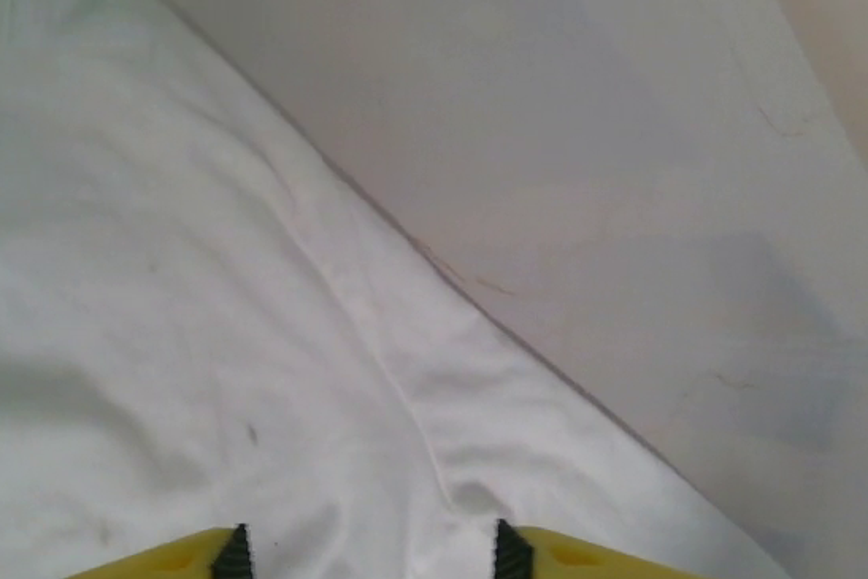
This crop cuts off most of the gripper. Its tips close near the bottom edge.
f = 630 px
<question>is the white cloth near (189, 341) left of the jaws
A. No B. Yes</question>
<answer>B</answer>
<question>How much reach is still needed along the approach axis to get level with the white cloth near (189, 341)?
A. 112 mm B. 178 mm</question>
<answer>A</answer>
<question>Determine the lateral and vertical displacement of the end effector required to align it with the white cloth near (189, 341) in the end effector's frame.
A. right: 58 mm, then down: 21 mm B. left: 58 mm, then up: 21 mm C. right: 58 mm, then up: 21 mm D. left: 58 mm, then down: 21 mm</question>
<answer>D</answer>
